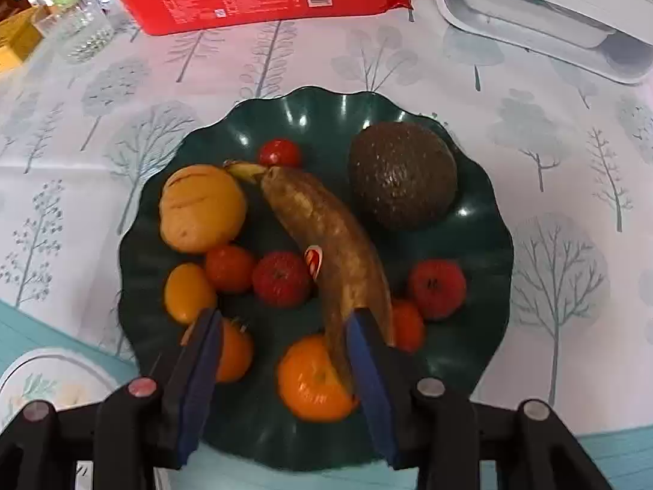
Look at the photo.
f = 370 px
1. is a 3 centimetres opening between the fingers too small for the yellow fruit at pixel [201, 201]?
Yes.
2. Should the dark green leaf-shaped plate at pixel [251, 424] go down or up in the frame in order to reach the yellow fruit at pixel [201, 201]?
Up.
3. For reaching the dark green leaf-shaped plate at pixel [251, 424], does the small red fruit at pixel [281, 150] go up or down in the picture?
Down.
